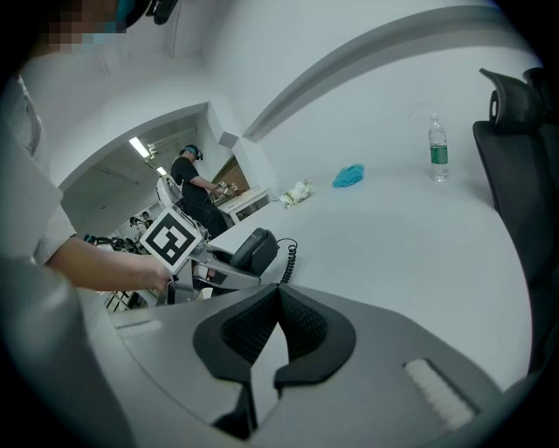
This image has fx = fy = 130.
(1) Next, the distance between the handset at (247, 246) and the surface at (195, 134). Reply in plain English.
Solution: The Euclidean distance from the handset at (247, 246) to the surface at (195, 134) measures 4401 millimetres.
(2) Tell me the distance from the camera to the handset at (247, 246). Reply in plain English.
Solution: The handset at (247, 246) sits 228 millimetres from the camera.
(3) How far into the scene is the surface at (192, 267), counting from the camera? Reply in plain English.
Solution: The camera is separated from the surface at (192, 267) by 164 millimetres.
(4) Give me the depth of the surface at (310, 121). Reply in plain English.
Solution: The surface at (310, 121) is at a depth of 913 millimetres.
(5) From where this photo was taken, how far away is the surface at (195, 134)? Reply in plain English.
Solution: Seen from the camera, the surface at (195, 134) lies at a depth of 2997 millimetres.
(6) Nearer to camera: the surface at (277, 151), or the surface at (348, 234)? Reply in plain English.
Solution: In the comparison between the surface at (277, 151) and the surface at (348, 234), the closer to the camera is the surface at (348, 234).
